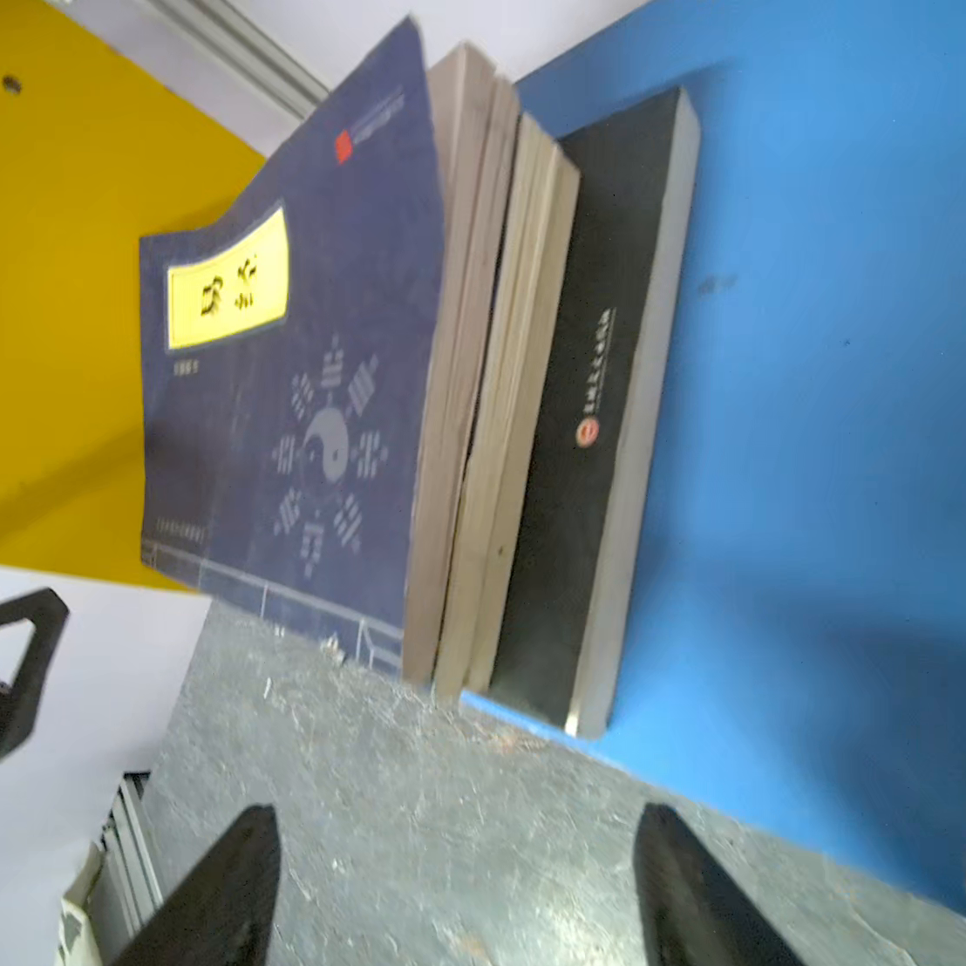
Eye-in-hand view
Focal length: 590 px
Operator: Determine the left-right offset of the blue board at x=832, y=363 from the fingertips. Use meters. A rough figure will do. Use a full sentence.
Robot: The left/right gap between the gripper fingers and the blue board at x=832, y=363 measures 0.08 meters to the right.
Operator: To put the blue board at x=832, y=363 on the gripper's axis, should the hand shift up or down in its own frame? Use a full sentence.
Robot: To aim directly at the blue board at x=832, y=363, the end effector must shift, in its own frame, up.
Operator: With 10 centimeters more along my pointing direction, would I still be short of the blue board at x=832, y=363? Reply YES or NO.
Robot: NO
